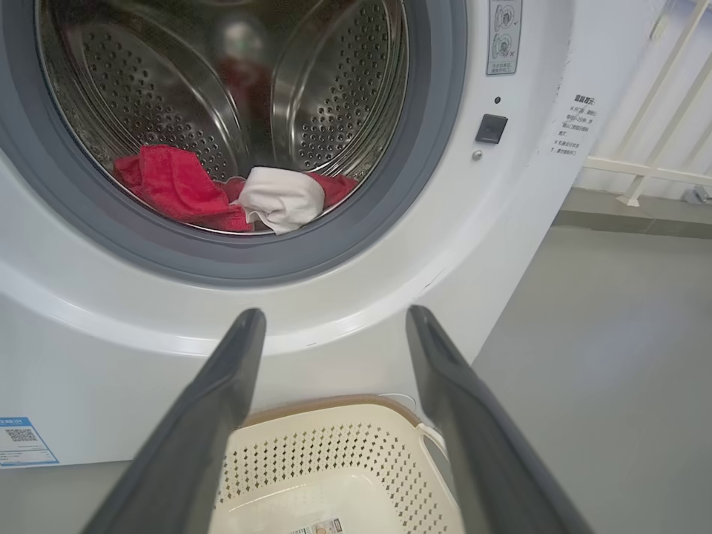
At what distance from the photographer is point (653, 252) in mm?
1217

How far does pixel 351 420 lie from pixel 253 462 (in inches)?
5.07

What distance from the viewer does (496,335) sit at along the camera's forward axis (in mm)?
790

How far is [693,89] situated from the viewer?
3.668ft

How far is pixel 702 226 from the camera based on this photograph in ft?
4.366

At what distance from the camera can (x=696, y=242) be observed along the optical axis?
4.374ft

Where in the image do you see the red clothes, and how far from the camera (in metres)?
(179, 186), 0.334 metres

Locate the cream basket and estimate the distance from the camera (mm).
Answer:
[334, 475], 491 mm

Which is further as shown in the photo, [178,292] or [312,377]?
[312,377]

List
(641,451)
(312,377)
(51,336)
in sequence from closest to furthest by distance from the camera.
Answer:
(51,336), (312,377), (641,451)

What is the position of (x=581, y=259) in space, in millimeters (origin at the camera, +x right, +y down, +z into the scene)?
(668, -21, 1107)

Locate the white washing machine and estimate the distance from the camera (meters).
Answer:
[512,236], 0.350 meters

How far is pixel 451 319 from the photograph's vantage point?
40.7cm

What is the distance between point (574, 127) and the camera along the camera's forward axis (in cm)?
29.2

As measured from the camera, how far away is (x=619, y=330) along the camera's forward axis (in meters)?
0.876

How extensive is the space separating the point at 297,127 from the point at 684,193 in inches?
64.44

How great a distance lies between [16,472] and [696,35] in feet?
5.916

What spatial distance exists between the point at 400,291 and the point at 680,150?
4.858 feet

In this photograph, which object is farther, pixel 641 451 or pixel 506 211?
pixel 641 451

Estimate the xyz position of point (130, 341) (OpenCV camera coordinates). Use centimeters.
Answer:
(-21.0, 7.0, 32.4)
